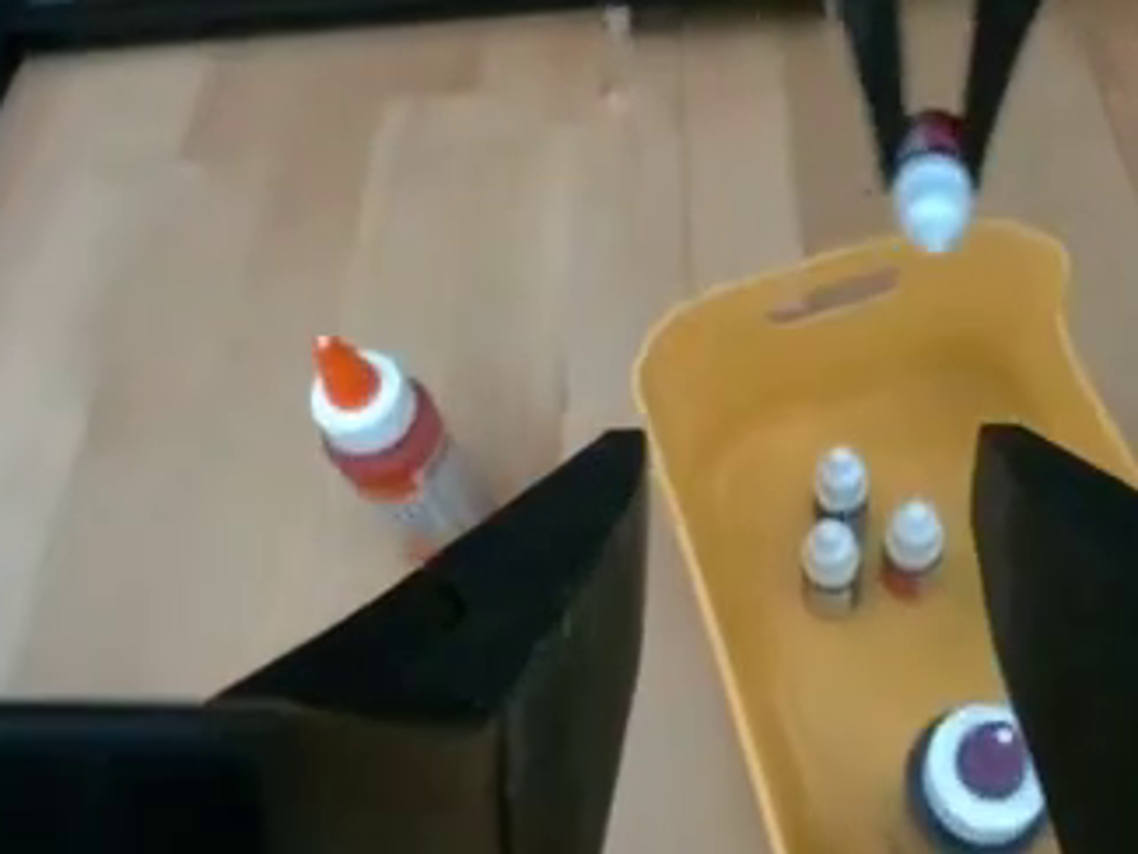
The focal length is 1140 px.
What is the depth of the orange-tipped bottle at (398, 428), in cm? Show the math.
Actual span ≈ 3.2 cm
Edge pixels: (348, 474), (431, 400)
Span in pixels = √((431 - 348)² + (474 - 400)²) = 111 px
Distance from the camera = focal length · actual span / span in pixels = 1140 · 3.2 / 111 = 32.9 cm
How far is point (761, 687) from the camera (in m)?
0.358
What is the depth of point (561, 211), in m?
0.491
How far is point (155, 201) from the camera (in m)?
0.511
